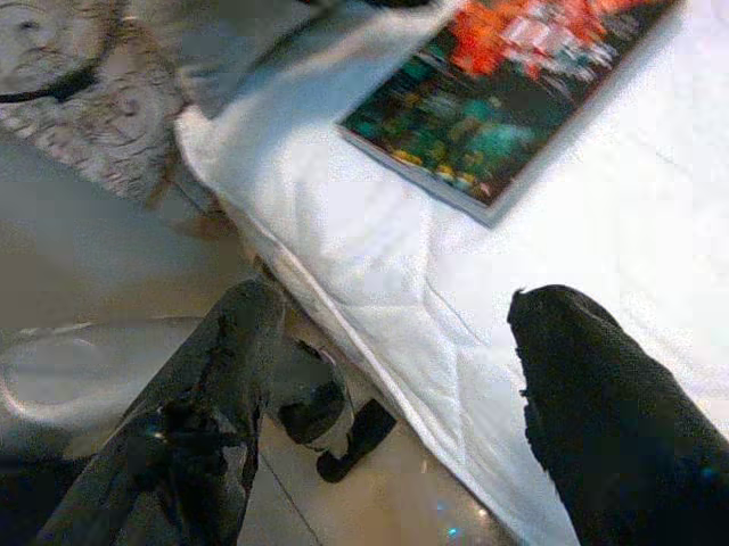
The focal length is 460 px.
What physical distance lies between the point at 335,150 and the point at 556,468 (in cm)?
28.8

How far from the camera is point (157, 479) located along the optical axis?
2.25 inches

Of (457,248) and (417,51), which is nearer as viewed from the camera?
(457,248)

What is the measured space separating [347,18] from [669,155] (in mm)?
271

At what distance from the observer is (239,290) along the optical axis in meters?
0.096

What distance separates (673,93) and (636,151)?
0.155ft

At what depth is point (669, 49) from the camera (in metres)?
0.286

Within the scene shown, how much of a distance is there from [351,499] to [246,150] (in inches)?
26.99

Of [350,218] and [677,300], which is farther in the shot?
[350,218]

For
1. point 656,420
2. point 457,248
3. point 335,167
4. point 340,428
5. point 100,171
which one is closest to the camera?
point 656,420

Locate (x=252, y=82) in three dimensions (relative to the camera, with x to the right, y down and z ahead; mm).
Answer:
(-96, -165, 398)

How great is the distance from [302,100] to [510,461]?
0.979 feet

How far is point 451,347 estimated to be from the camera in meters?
0.271

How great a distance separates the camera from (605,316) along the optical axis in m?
0.085

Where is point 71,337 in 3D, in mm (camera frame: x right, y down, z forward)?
(-228, 52, 358)

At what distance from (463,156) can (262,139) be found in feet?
0.575

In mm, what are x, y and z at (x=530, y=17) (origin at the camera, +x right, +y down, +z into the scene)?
(117, -178, 318)

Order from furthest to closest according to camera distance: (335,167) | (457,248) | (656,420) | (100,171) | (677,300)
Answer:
(100,171), (335,167), (457,248), (677,300), (656,420)

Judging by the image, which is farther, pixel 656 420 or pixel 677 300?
pixel 677 300

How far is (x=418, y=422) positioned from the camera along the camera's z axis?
12.06 inches

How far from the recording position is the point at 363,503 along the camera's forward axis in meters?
0.823

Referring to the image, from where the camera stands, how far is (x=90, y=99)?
39.4 centimetres

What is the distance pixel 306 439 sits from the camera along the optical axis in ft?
2.066
